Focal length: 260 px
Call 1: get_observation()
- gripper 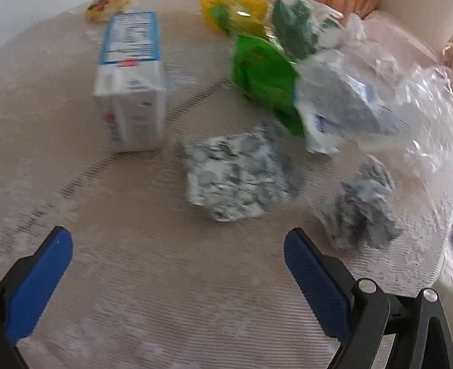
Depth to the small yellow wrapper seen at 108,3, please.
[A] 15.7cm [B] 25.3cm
[B] 25.3cm
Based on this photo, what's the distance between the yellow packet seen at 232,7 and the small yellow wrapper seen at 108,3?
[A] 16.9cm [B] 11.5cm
[A] 16.9cm
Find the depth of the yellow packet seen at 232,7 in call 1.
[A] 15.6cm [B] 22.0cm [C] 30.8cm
[B] 22.0cm
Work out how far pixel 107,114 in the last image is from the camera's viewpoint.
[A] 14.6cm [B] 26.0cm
[A] 14.6cm
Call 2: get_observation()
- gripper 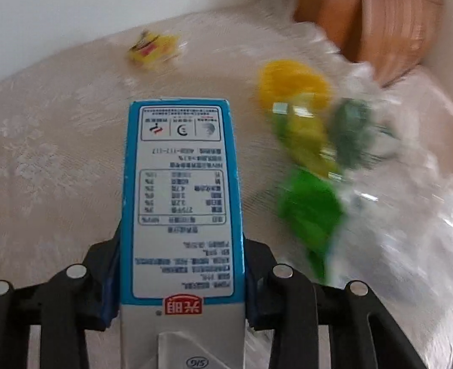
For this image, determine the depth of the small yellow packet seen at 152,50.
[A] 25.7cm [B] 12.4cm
[A] 25.7cm
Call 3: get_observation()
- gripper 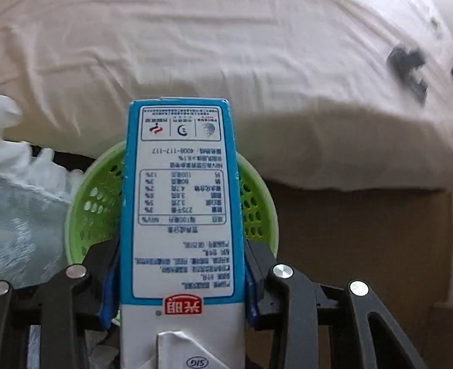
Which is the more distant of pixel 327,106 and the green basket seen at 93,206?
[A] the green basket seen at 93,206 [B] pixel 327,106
[B] pixel 327,106
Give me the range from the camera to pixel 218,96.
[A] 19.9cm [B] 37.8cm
[B] 37.8cm
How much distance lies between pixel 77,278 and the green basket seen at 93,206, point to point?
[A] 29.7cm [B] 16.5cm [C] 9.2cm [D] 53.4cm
[A] 29.7cm
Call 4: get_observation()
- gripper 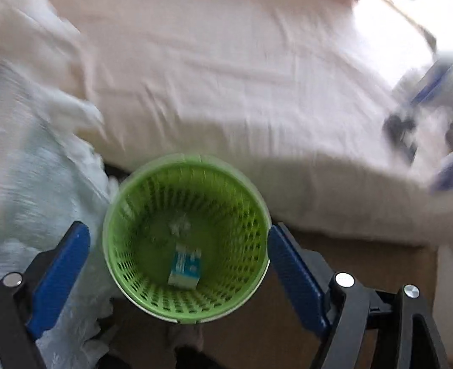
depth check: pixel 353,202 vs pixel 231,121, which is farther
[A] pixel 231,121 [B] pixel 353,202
[B] pixel 353,202
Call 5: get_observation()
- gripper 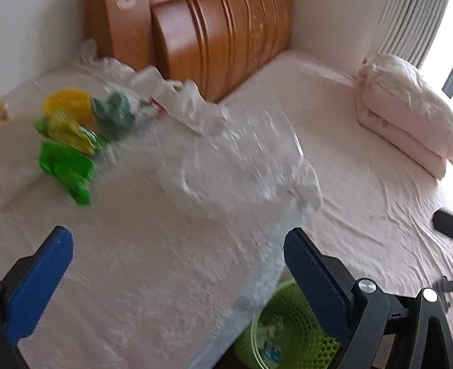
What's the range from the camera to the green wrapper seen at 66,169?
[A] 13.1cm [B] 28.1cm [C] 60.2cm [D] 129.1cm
[B] 28.1cm
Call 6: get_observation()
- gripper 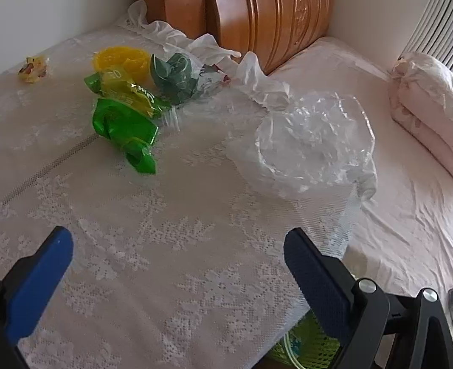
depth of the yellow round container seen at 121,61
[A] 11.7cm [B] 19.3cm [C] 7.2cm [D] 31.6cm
[D] 31.6cm
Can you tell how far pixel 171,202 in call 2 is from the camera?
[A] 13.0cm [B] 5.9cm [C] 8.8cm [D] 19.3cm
[C] 8.8cm
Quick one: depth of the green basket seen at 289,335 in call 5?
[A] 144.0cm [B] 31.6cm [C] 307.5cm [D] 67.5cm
[D] 67.5cm
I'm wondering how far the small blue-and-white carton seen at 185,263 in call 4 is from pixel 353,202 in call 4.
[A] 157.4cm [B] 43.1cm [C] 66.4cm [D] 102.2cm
[B] 43.1cm
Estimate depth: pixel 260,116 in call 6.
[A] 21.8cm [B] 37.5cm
[B] 37.5cm
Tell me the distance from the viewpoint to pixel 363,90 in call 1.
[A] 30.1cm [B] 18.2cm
[B] 18.2cm
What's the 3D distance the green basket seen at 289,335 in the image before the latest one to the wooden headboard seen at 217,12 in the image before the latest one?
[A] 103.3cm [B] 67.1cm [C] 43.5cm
[A] 103.3cm
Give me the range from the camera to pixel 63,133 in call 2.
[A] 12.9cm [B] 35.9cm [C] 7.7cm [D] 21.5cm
[D] 21.5cm
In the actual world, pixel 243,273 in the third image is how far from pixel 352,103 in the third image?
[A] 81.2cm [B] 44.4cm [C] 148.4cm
[B] 44.4cm
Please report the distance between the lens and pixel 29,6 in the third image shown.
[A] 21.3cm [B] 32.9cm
[B] 32.9cm
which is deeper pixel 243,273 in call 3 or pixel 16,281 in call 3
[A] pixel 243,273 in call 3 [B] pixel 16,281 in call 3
[B] pixel 16,281 in call 3
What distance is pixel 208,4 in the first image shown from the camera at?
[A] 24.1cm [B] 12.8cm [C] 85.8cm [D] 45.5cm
[A] 24.1cm
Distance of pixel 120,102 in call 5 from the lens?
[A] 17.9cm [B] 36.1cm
[B] 36.1cm
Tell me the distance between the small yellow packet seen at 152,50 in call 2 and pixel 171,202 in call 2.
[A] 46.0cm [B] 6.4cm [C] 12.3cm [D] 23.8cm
[D] 23.8cm
